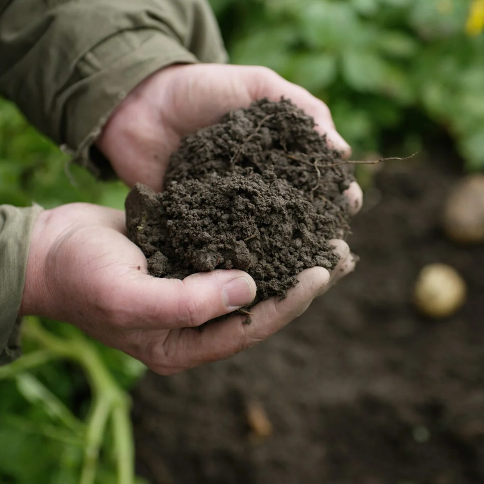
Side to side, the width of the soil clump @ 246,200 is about 13 centimeters.
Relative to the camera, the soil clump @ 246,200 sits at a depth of 46 centimeters.
